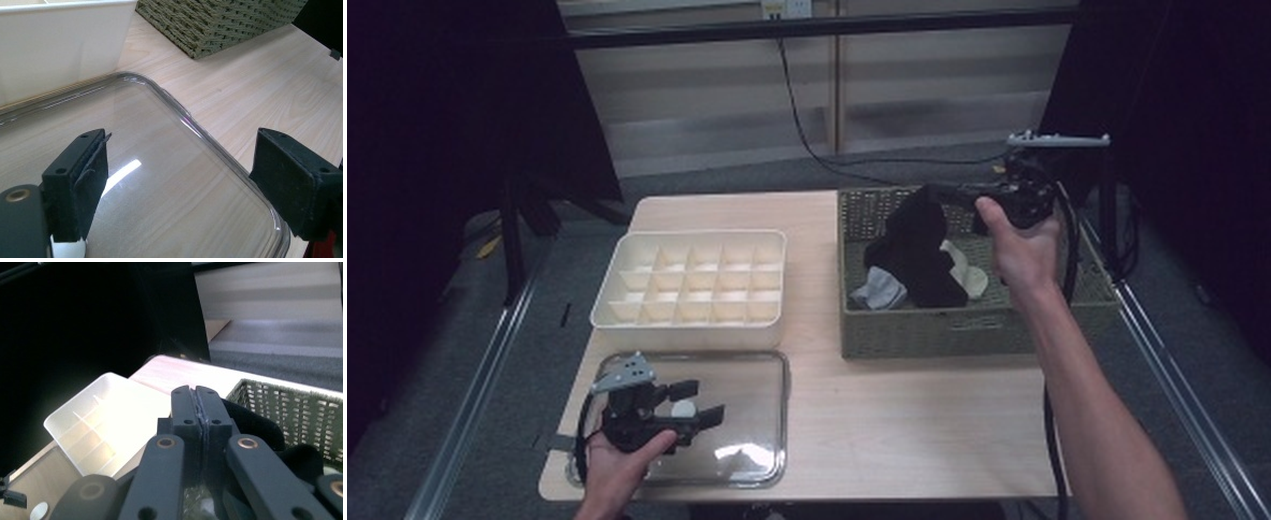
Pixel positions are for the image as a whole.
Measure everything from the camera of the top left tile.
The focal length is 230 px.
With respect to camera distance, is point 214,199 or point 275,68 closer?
point 214,199

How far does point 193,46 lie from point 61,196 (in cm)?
26.0

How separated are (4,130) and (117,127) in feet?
0.263

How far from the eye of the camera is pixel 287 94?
0.328 m

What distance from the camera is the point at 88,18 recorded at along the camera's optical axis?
6.13 inches

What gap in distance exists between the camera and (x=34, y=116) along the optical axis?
0.554 feet

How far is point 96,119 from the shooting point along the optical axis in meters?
0.187

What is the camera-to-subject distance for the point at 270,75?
0.343 metres

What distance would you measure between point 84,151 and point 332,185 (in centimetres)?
7.7

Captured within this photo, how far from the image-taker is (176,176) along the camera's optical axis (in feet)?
0.598

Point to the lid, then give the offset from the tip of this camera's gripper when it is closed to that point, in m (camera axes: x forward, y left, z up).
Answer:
(173, 177), offset (0.067, 0.002, -0.030)

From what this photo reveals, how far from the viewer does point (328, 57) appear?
48.0cm

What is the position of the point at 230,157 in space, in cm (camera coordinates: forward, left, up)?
(21.0, -5.2, -2.5)

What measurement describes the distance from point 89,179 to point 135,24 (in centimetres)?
27.4

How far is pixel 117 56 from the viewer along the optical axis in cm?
21.3

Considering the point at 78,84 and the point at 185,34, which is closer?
the point at 78,84

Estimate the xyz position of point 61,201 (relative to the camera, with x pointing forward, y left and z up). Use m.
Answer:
(0.065, 0.032, -0.021)

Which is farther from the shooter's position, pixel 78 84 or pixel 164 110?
pixel 164 110
